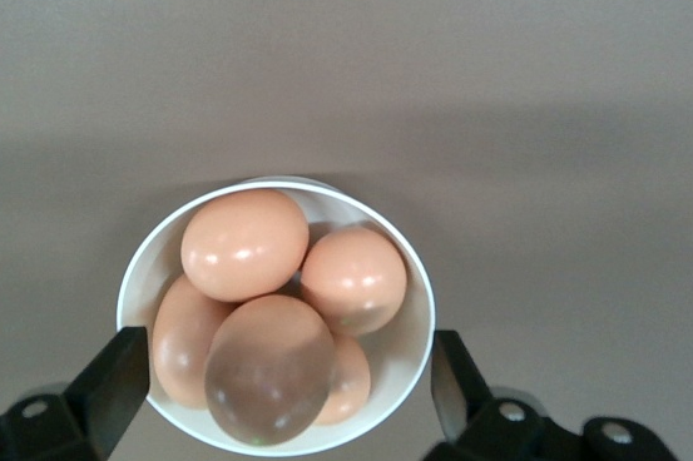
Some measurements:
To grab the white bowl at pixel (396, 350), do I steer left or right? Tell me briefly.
Easy: right.

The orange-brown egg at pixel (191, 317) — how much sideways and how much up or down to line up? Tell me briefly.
3.9 cm to the left and 0.1 cm up.

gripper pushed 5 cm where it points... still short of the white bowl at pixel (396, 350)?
nope

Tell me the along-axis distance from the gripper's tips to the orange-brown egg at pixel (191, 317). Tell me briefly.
1.6 cm from the fingertips.

